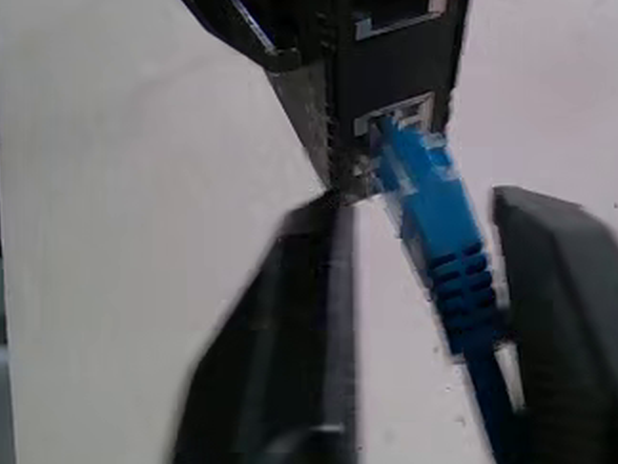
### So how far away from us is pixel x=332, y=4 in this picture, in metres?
0.079

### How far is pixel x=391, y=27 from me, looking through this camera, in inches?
3.4

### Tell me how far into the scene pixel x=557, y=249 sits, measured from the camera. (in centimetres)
7.5

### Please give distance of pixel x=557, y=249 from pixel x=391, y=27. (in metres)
0.032

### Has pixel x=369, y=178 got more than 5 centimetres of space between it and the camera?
yep

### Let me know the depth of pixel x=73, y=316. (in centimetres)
23.5

